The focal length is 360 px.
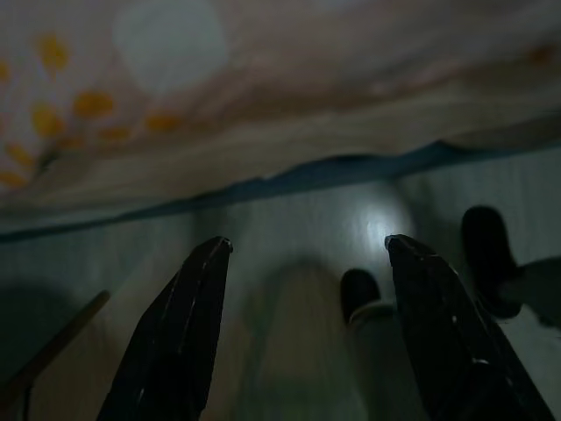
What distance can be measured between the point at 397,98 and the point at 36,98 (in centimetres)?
17.9

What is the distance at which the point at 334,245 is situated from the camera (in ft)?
2.084

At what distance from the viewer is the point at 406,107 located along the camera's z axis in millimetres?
228

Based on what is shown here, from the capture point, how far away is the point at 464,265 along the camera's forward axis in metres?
0.610

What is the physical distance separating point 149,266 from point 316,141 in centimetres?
51.0

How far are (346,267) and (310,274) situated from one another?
2.58 inches

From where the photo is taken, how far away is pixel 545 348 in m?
0.648

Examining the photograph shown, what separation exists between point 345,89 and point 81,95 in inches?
4.64

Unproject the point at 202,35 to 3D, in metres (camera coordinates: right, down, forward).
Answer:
(-0.029, -0.064, 0.130)

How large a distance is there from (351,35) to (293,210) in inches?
20.37

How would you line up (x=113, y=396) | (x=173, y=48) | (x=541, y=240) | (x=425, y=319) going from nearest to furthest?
(x=113, y=396), (x=425, y=319), (x=173, y=48), (x=541, y=240)

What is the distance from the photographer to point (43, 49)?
0.136m

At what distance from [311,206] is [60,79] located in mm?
525

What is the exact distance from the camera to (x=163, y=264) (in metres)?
0.671

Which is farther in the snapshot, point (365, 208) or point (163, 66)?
point (365, 208)

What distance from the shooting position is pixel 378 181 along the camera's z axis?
632mm

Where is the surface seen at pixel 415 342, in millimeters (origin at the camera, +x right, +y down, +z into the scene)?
(34, 33, 89)

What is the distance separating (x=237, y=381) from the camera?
0.665 m

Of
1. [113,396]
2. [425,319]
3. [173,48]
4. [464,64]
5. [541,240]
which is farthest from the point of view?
[541,240]

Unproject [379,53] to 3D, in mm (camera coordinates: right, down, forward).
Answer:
(40, -64, 146)

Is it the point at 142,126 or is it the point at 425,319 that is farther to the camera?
the point at 142,126

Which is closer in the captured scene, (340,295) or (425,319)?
(425,319)

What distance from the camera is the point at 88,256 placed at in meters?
0.691
